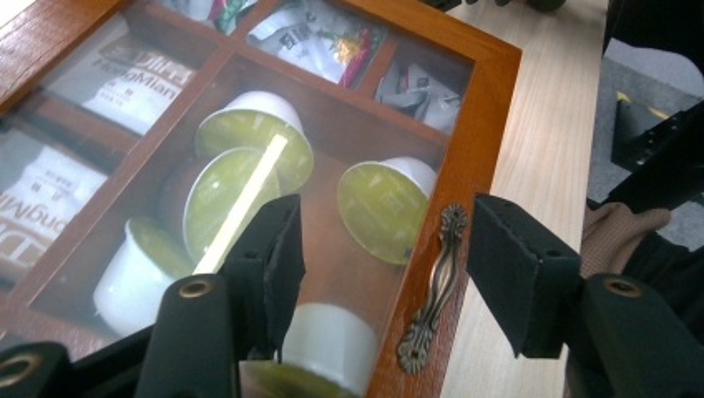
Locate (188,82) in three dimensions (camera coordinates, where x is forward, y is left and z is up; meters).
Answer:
(0.157, 0.071, 0.051)

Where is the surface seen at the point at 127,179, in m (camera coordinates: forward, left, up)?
(0.134, 0.084, 0.007)

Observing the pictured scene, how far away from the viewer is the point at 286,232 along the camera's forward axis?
0.08 metres

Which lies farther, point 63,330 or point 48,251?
point 48,251

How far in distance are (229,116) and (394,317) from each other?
101mm

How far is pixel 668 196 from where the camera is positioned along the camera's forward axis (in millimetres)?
390

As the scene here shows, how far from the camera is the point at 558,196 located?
23.3 centimetres

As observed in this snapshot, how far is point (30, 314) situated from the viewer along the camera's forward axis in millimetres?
107

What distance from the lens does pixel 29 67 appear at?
142 millimetres

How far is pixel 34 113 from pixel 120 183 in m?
0.05

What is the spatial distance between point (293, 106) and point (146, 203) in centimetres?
7.2

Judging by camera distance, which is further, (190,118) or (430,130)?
(430,130)

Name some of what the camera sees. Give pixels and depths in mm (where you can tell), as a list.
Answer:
- glass (249, 125)
- small brass lid handle (432, 291): 120 mm

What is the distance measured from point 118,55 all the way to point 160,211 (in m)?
0.08

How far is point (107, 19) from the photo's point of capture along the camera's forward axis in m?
0.16

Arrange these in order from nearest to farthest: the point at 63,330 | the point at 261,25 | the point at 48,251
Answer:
the point at 63,330 → the point at 48,251 → the point at 261,25

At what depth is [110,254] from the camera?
12.5 centimetres

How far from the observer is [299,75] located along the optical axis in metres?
0.17
